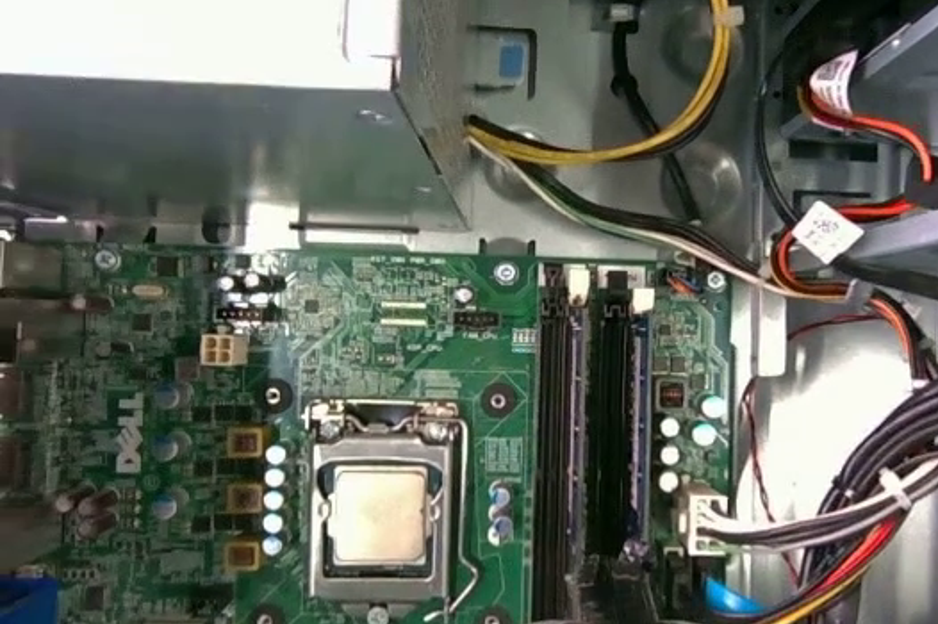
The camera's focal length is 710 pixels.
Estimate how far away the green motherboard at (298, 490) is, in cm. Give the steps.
Actual size ~ 15.9 cm
Opposite edges: (49, 485), (532, 495)
Size in pixels = sqrt((532 - 49)**2 + (495 - 485)**2) = 483 px
Depth = focal length * actual size / size in pixels = 710 * 15.9 / 483 = 23.4 cm
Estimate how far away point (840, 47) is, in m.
0.19
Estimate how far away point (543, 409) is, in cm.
24.0
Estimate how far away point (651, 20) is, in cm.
26.1
